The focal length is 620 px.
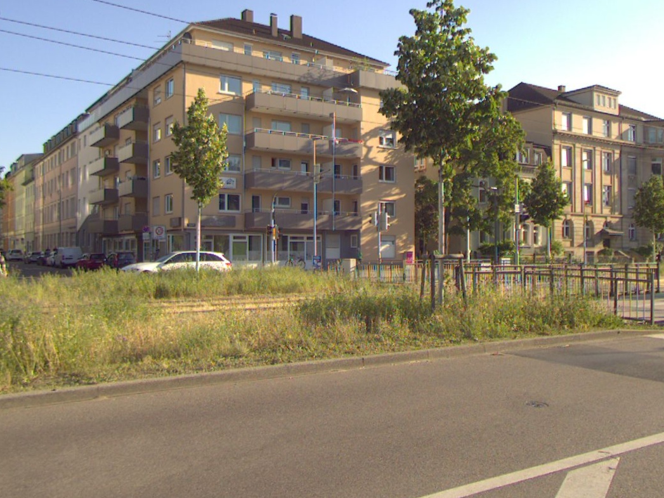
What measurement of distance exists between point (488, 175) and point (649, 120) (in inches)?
1096

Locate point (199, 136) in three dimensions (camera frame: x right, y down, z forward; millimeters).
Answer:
(-4653, -3777, 21735)

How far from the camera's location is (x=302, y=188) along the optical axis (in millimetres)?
48433

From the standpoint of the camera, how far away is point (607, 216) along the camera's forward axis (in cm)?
7099

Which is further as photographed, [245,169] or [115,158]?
[115,158]

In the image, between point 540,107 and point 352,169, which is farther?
point 540,107

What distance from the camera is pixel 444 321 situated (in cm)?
981

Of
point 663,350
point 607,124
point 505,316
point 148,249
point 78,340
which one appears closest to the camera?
point 78,340

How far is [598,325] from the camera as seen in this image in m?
9.95

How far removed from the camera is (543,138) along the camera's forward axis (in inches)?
2582

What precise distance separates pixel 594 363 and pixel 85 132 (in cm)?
6785

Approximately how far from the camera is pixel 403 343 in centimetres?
814

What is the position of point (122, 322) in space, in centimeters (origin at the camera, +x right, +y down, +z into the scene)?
(-297, 100, 884)

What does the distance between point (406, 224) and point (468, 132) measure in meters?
40.8

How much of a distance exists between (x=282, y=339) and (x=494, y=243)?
4954cm

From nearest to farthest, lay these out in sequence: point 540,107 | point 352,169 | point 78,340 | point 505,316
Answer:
point 78,340
point 505,316
point 352,169
point 540,107

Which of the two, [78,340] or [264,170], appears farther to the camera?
[264,170]

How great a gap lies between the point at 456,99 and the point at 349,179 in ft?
122

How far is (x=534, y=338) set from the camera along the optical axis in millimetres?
9050

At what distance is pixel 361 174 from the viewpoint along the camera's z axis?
4968cm

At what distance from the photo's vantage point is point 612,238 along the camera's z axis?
7141 cm

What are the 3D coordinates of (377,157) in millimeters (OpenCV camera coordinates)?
(3627, -7173, 50523)

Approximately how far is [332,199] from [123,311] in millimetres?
44136
